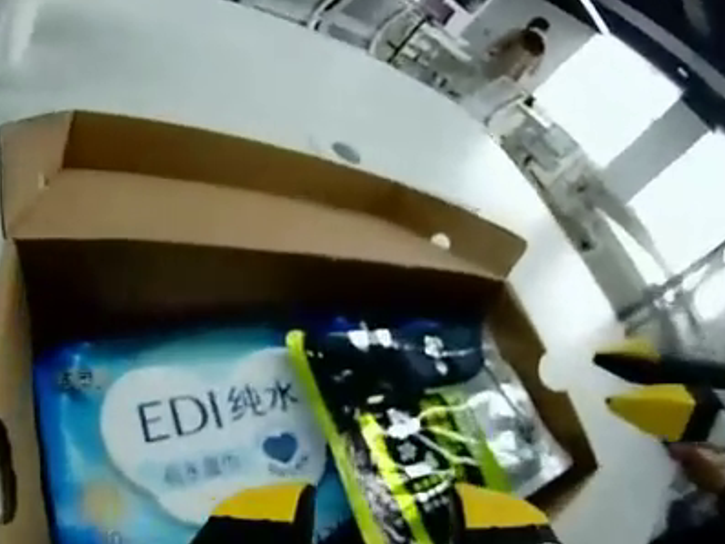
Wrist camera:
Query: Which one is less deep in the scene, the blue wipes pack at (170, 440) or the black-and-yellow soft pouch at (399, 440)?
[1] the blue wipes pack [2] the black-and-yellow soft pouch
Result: 1
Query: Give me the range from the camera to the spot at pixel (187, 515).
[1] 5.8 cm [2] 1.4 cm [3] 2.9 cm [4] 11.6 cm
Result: 4
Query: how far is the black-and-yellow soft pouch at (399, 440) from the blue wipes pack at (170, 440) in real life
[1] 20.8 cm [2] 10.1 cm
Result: 2
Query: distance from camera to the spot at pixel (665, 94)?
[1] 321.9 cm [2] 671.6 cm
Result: 1
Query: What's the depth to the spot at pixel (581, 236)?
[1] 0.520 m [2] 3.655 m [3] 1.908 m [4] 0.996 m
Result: 2
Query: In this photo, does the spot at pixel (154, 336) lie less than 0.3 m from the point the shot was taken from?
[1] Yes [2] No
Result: 1
